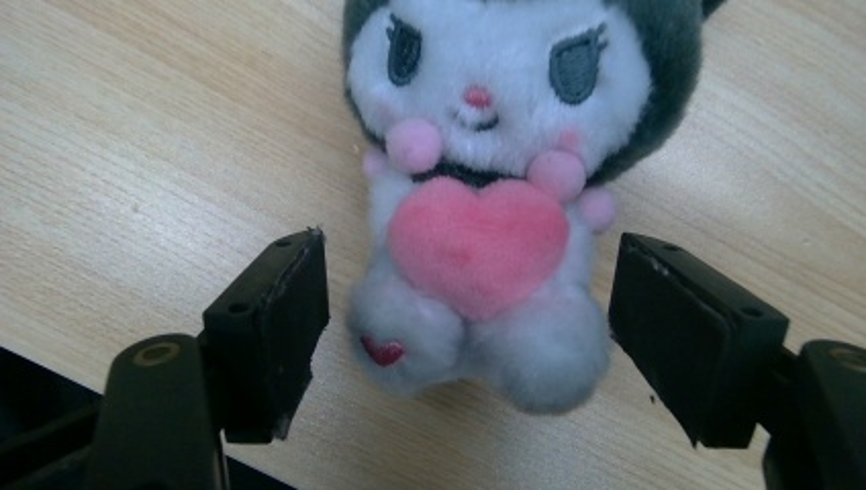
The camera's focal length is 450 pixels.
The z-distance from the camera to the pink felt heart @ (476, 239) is 74 millimetres.
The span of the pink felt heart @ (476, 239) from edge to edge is 28 millimetres.
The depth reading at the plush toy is 77 millimetres.
